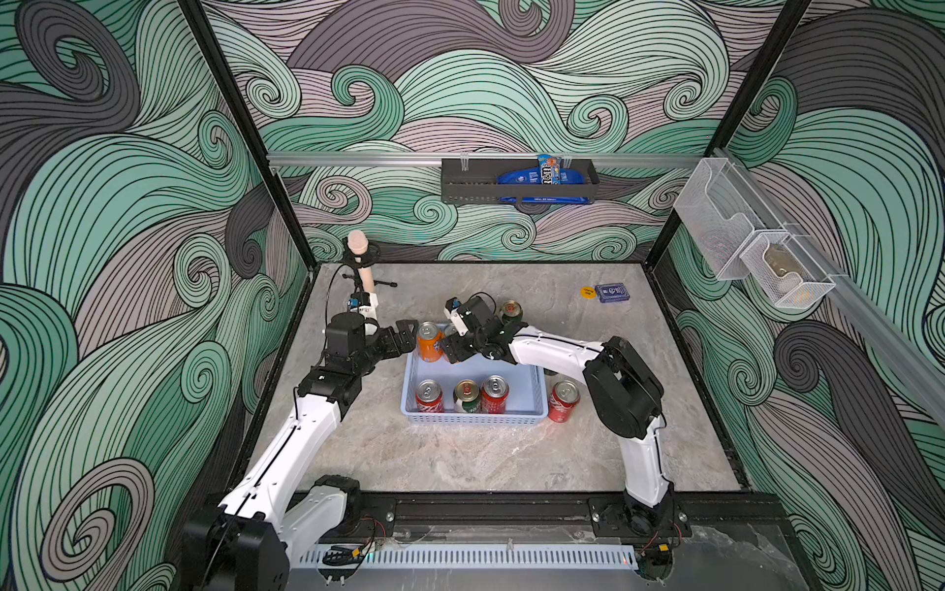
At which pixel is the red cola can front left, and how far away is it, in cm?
(429, 393), 80.9 cm
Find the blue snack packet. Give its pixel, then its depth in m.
(550, 170), 0.919 m
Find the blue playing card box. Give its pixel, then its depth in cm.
(615, 291), 113.3 cm
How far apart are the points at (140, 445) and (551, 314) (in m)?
0.978
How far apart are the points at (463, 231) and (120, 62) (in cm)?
83.8
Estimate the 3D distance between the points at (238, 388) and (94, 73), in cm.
66.8
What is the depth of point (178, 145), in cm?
70.4
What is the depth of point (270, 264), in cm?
103.3
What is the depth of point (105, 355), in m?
0.558
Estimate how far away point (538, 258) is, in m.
1.265
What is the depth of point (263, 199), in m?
1.003
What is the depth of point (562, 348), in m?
0.601
